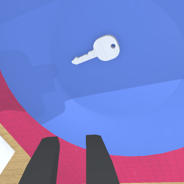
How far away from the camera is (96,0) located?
0.435ft

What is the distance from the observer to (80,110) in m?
0.20

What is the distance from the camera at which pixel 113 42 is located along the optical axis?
0.14 metres

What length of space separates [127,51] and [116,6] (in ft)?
0.12

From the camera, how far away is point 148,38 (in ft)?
0.46

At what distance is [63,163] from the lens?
0.28m

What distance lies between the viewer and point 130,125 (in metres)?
0.19

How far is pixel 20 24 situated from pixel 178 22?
0.12 metres

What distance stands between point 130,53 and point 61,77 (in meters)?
0.07

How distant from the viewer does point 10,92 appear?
0.21 meters

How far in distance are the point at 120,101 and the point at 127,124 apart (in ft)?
0.10

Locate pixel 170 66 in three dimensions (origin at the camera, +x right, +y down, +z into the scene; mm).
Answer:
(65, -21, 150)

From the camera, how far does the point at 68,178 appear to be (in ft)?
0.99

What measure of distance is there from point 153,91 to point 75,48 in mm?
81

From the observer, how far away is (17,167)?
7.247 feet

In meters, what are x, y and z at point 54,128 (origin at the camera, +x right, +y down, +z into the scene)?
(-0.043, 0.042, 0.204)

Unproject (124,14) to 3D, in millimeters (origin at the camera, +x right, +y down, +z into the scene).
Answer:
(24, -57, 134)

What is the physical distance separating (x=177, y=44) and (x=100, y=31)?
0.199 ft
